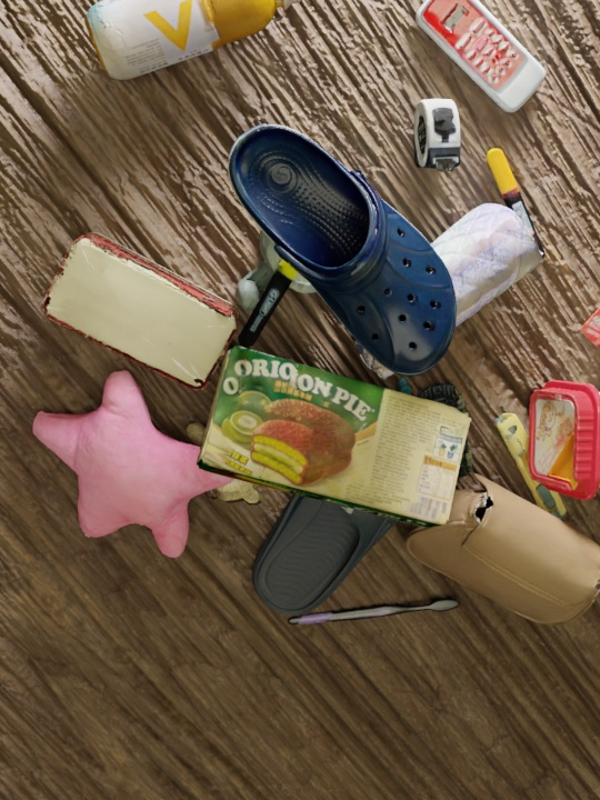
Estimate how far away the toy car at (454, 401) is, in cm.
106.6
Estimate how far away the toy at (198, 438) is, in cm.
101.8
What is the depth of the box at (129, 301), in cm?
96.1
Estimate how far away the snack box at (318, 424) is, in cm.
96.3
